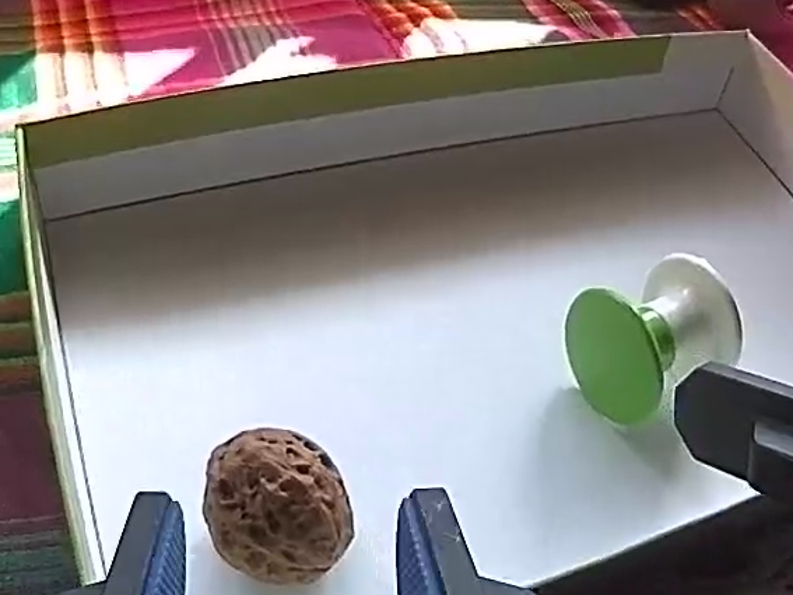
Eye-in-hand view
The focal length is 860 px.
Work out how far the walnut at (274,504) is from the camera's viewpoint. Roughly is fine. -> 15 cm.
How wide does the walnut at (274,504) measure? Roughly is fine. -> Somewhere near 3 cm.
